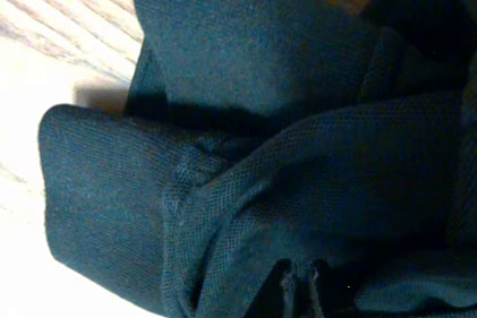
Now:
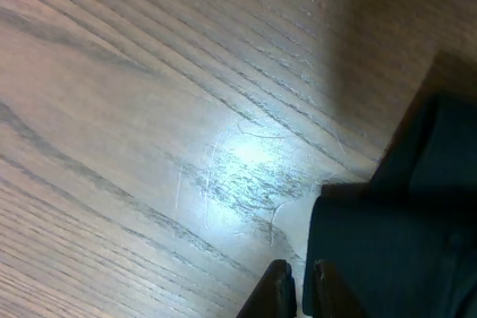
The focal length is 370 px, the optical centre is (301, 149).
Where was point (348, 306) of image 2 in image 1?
on the gripper
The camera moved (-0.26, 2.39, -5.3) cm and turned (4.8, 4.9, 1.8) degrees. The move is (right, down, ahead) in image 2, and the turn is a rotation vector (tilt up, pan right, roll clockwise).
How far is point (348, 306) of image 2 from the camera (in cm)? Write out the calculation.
In image 1: it moves with the camera, so can't triangulate
Depth ~ 6.7 cm
